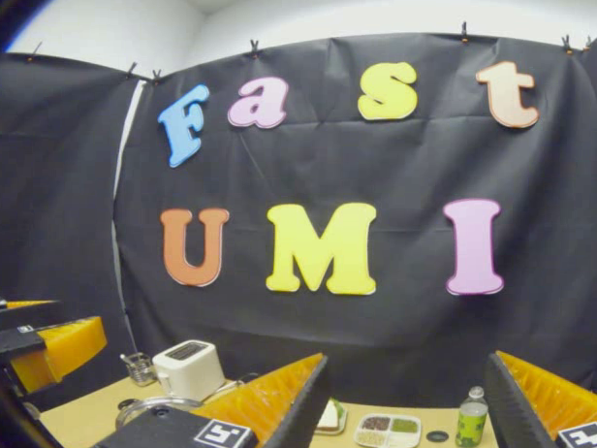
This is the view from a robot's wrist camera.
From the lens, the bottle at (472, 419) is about 43.7 centimeters away.
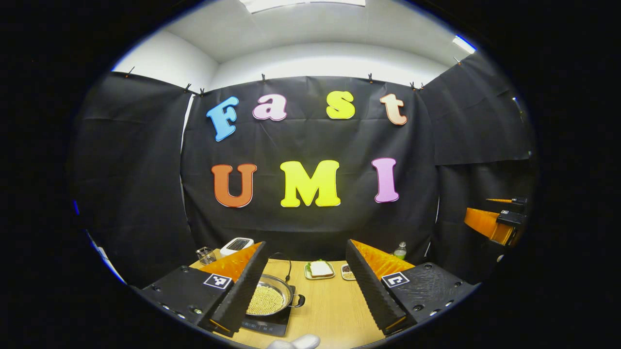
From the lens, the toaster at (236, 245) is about 64.7 centimeters away.
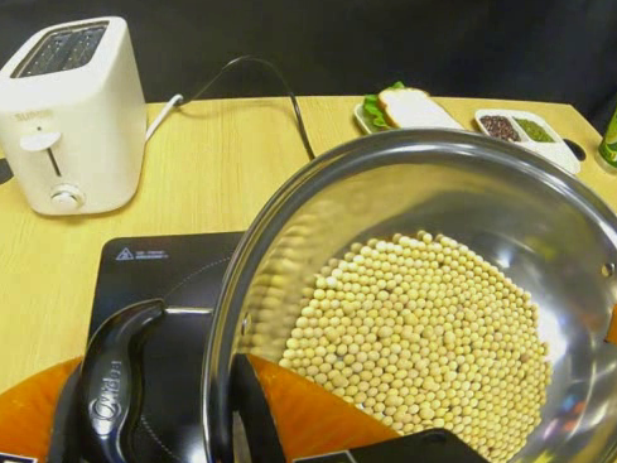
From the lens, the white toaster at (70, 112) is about 26.3 centimeters away.
